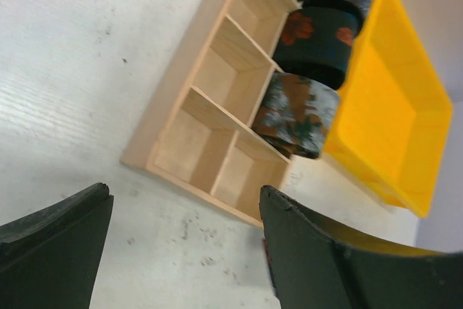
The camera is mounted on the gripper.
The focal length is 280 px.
TCP to the wooden compartment box at x=195, y=145 along tool axis:
11.6 centimeters
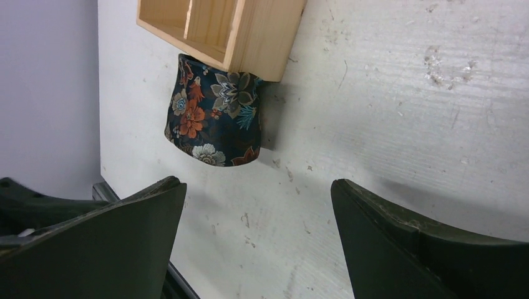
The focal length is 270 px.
TCP to the wooden box at x=236, y=33 along tool axis:
7.9 centimeters
